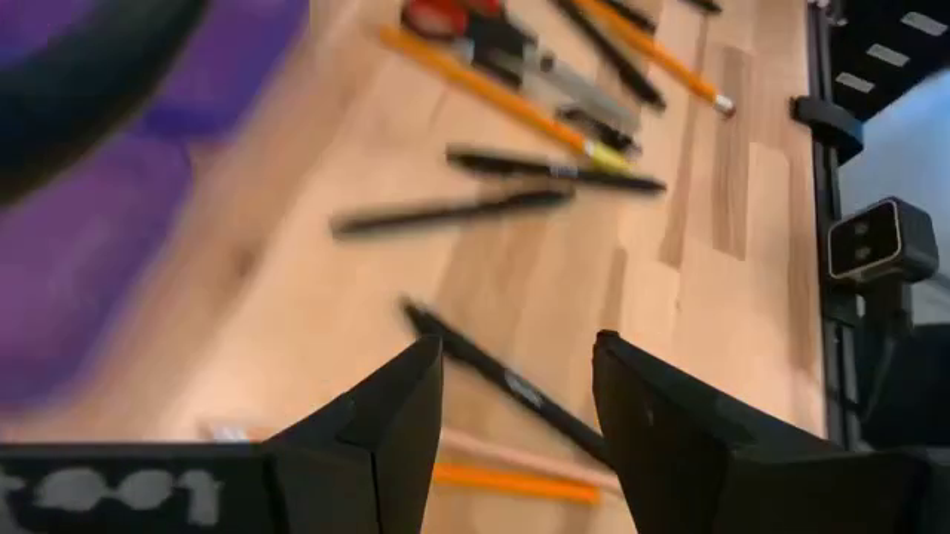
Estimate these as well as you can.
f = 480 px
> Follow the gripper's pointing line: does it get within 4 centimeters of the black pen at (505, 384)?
nope
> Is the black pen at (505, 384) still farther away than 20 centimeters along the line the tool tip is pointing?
nope
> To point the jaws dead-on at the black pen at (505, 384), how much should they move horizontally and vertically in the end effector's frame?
0.3 centimeters to the right, 7.7 centimeters down
